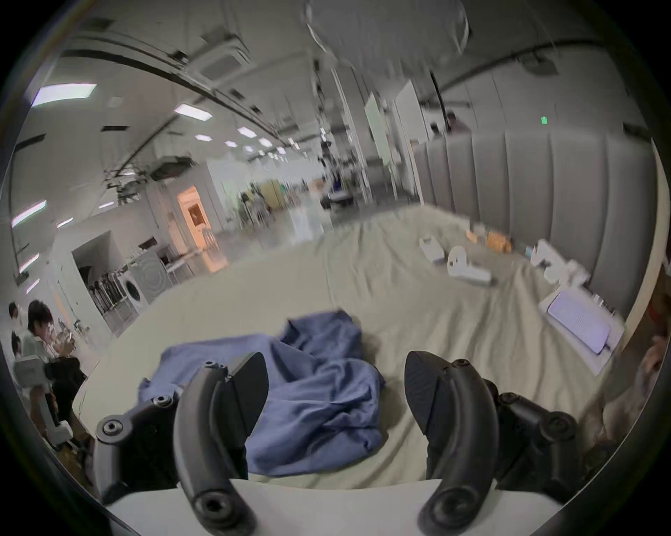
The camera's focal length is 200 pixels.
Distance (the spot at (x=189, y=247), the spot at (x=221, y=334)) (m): 7.880
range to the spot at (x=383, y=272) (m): 0.561
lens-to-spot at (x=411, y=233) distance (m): 0.741
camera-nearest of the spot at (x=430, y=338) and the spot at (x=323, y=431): spot at (x=323, y=431)
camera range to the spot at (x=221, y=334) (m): 0.500
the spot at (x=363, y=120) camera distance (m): 4.726
